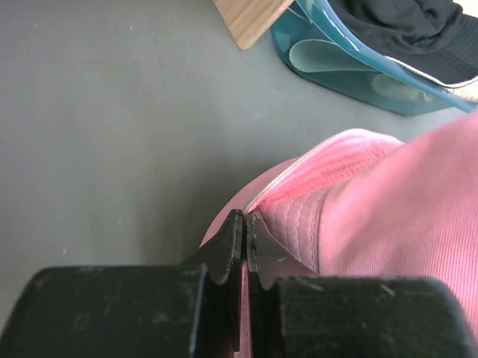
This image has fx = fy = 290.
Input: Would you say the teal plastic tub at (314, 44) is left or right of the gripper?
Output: right
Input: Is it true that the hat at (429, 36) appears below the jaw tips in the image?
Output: no
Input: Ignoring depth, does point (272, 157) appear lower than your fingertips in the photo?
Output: no
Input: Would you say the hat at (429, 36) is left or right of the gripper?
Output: right
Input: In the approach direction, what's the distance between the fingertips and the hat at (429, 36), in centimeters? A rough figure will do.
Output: 28 cm
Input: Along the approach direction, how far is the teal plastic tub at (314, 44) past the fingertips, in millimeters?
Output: 210 mm
